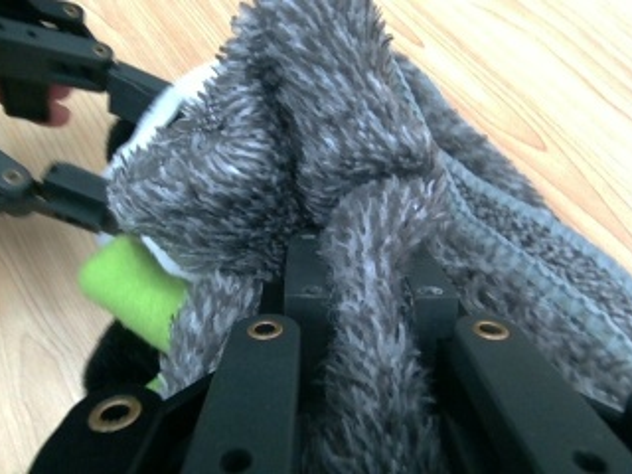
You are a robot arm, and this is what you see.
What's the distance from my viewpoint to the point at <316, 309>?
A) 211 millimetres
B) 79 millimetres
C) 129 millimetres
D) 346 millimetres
B
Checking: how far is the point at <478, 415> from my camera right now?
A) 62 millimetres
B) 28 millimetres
A
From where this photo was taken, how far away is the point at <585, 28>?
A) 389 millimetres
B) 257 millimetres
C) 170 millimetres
B
